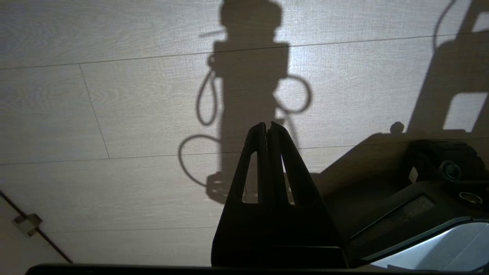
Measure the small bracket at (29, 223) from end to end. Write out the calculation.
Physical size ≈ 4.7 cm
Opposite edges: (21, 215), (35, 229)
Apparent size = sqrt((35 - 21)^2 + (229 - 215)^2) = 20 px
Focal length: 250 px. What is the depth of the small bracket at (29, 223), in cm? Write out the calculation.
Depth = focal length * physical size / apparent size = 250 * 4.7 / 20 = 58.8 cm
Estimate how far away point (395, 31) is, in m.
0.414
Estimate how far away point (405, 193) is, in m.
0.332
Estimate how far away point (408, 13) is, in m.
0.403
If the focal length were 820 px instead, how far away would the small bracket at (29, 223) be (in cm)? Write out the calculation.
Depth = focal length * physical size / apparent size = 820 * 4.7 / 20 = 192.7 cm
